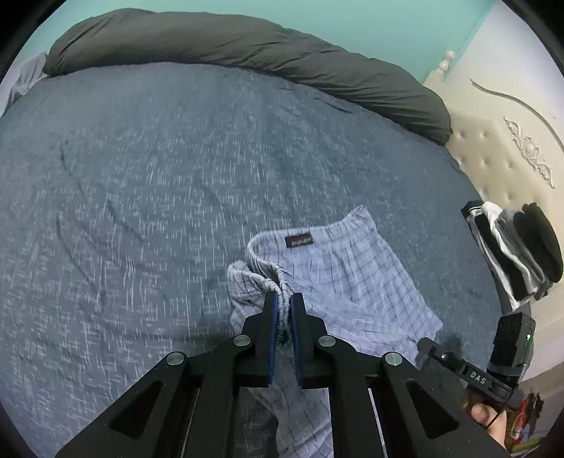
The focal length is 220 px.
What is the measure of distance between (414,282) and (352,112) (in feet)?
1.817

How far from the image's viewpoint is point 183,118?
0.960 feet

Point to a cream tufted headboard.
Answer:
(494, 155)

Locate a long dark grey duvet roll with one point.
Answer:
[247,46]

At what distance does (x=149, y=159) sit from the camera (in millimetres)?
228

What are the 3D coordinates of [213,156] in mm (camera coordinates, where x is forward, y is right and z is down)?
(267, -91, -111)

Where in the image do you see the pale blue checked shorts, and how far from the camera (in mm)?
(353, 275), 227 mm

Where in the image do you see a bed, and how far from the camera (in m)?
(148, 197), 0.202 m

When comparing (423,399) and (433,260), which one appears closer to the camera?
(423,399)

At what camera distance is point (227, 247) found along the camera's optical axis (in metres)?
0.206

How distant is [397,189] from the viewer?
1.321 feet

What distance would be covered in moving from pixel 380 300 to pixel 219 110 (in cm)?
40.1

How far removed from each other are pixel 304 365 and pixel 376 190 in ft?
1.201

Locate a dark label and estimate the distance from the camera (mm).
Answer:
[299, 241], 219 mm

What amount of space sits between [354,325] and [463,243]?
1.517ft

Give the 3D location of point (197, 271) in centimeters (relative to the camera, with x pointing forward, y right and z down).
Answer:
(18.3, -7.5, 2.9)

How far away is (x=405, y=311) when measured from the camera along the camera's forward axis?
9.24 inches

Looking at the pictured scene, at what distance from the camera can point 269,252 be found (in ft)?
0.656

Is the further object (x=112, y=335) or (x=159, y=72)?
(x=159, y=72)

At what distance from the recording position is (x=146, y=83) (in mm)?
321

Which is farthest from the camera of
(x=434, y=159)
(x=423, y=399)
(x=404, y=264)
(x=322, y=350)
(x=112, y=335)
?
(x=434, y=159)

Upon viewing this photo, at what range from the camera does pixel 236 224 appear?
0.224 meters
